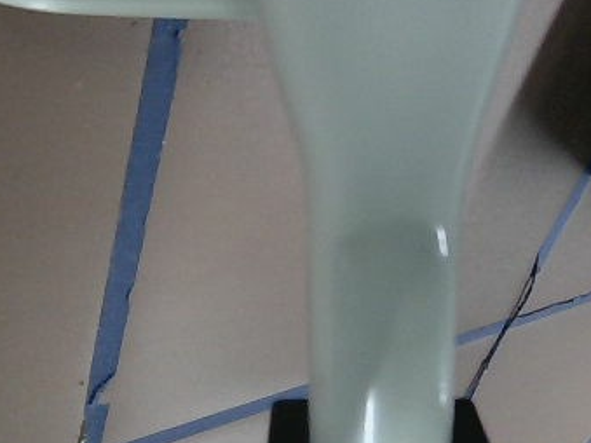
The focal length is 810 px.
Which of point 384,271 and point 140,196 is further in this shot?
point 140,196

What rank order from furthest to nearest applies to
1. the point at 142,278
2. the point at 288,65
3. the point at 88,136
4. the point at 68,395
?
1. the point at 68,395
2. the point at 142,278
3. the point at 88,136
4. the point at 288,65

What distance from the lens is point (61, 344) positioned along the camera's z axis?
0.907 ft

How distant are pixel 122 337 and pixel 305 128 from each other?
0.588ft

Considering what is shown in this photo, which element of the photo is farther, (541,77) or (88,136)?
(541,77)

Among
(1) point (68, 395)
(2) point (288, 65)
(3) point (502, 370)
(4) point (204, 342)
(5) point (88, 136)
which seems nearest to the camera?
(2) point (288, 65)

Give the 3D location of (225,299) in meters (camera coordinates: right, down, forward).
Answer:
(-0.026, 0.029, 0.307)

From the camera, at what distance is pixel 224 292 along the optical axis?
0.304 m

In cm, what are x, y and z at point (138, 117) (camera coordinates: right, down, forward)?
(-4.5, -3.0, 23.0)

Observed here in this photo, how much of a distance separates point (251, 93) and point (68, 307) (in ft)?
0.303

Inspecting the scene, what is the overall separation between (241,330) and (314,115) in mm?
206

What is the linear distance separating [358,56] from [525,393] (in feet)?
1.528

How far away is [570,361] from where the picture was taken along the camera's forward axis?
55.1cm

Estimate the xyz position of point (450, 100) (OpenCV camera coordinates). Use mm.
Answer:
(25, -19, 127)

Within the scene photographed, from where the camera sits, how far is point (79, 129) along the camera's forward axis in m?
0.223

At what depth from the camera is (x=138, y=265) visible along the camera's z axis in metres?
0.271

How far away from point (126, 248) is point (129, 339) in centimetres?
4.5

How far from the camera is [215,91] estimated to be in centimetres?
23.8

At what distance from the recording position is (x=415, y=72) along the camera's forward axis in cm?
12.5

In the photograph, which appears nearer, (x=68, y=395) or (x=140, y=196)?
(x=140, y=196)

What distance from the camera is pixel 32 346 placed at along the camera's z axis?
0.886 feet

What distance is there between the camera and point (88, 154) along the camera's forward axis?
23.0 cm

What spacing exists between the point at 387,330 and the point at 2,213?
138 mm
